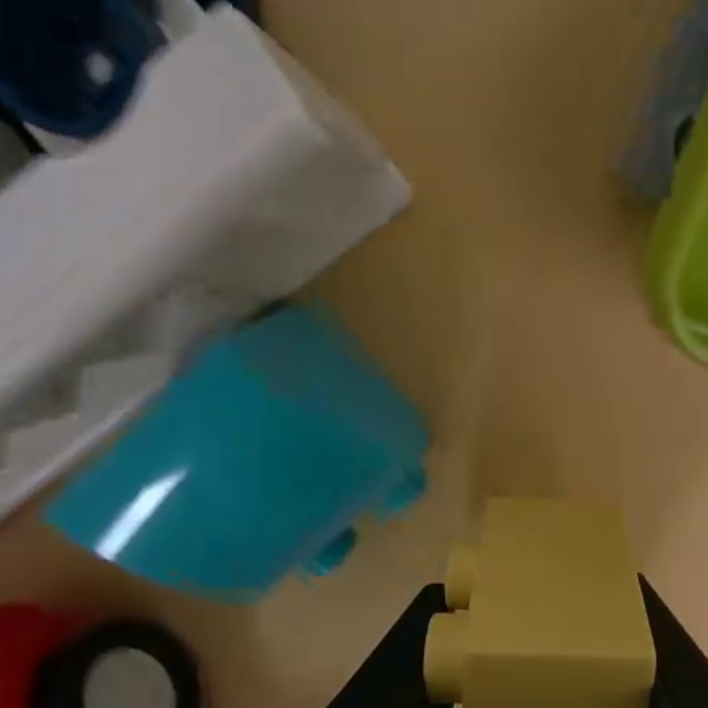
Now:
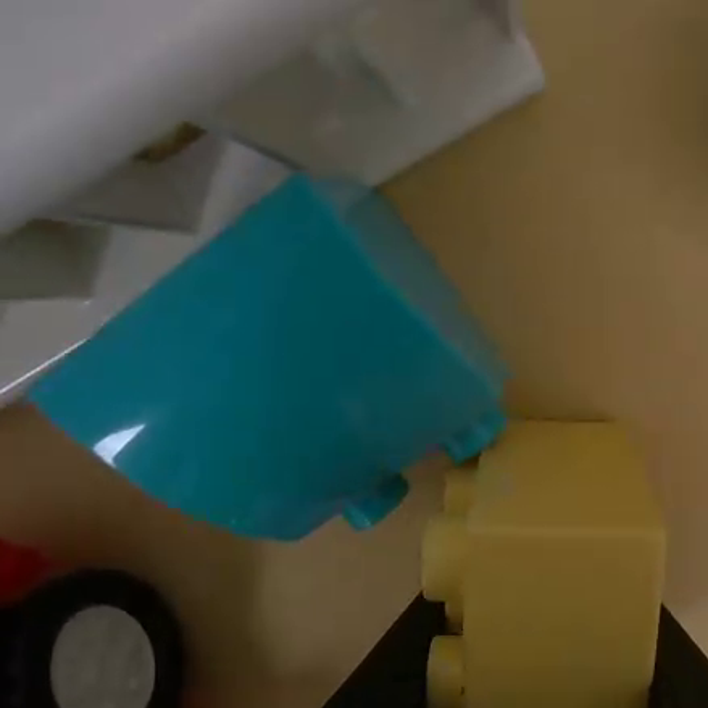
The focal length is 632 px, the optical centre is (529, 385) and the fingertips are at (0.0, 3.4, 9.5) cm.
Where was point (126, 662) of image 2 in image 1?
[149, 693]
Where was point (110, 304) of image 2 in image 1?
[93, 417]
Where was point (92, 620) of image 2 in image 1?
[115, 661]
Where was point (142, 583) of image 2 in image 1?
[155, 626]
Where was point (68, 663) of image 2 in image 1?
[99, 698]
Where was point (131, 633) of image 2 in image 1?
[150, 668]
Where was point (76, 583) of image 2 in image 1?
[99, 633]
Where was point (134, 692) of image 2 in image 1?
out of view
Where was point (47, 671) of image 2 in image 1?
[82, 706]
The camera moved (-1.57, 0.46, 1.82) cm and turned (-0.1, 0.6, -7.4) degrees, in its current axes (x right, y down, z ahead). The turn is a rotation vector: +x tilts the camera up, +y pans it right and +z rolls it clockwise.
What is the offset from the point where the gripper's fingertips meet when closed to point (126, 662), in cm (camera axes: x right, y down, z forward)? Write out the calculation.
Same point in image 1: (149, 693)
Lens distortion: small
With the camera's turn undone = (149, 693) rotated by (0.1, -0.6, 7.4) degrees = (103, 641)
Shift in x = 103 - 126 = -23 px
Pixels from centre = 103 - 529 = -426 px
Depth = (focal length * move right - pixels from centre * move ahead) / shift = (632 * (-1.57) - (-426) * 1.82) / (-23) = (-992.24 - (-775.32)) / (-23) = -216.92 / (-23) = 9.4 cm
Right of the camera = (x - centre x) * depth / focal length = (126 - 529) * 9.4 / 632 = -6.0 cm
Down from the camera = (y - centre y) * depth / focal length = (662 - 385) * 9.4 / 632 = 4.1 cm
Offset = (right, down, depth) - fingertips = (-6.0, 4.1, 9.4) - (0.0, 3.4, 9.5) = (-6.0, 0.7, -0.1) cm
If I closed now, would that point be between the fingertips? no
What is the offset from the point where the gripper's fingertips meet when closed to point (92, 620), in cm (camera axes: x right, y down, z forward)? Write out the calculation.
Same point in image 1: (115, 661)
Lens distortion: small, but the shift is too small to rely on once the turn is undone
Depth by eye: about 8.4 cm
Right of the camera = (x - centre x) * depth / focal length = (92 - 529) * 8.4 / 632 = -5.8 cm
Down from the camera = (y - centre y) * depth / focal length = (620 - 385) * 8.4 / 632 = 3.1 cm
Offset = (right, down, depth) - fingertips = (-5.8, 3.1, 8.4) - (0.0, 3.4, 9.5) = (-5.8, -0.3, -1.1) cm
If I closed now, would that point be between the fingertips? no
